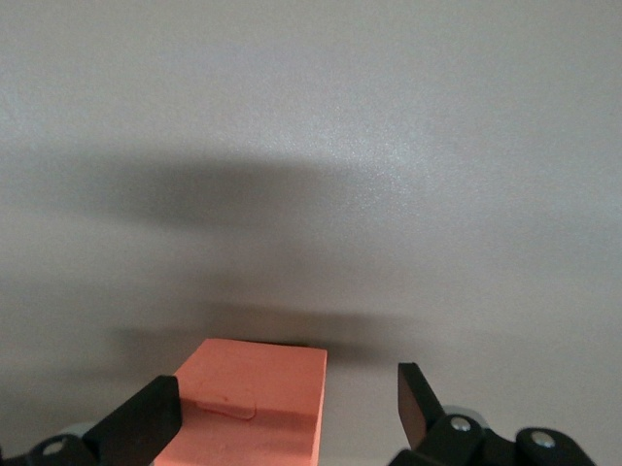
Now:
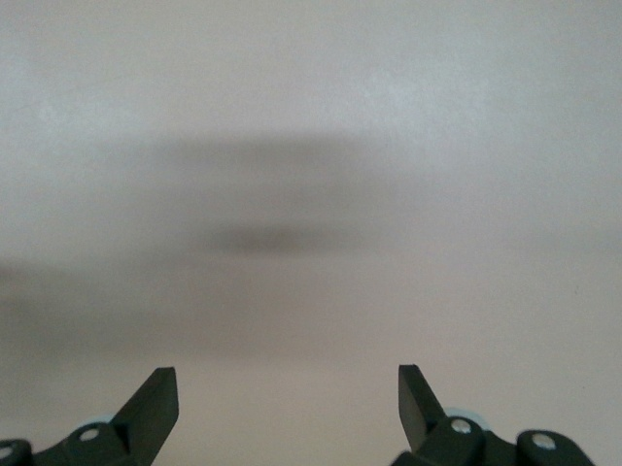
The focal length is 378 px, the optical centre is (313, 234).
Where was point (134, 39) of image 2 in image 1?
out of view
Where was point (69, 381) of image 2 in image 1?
out of view
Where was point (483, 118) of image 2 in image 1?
[408, 164]
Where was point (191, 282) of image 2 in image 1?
out of view
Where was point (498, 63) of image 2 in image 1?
[447, 51]
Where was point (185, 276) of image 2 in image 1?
out of view
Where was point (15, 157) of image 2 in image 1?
out of view
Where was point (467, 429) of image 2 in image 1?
on the gripper
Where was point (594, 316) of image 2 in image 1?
out of view
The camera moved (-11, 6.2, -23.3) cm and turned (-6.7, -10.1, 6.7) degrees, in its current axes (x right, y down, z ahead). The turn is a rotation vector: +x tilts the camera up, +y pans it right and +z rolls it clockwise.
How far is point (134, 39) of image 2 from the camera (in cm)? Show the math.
In image 1: out of view, so can't triangulate
Depth ≈ 41.0 cm
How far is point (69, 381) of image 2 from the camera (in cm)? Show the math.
In image 1: out of view, so can't triangulate
Depth ≈ 53.2 cm
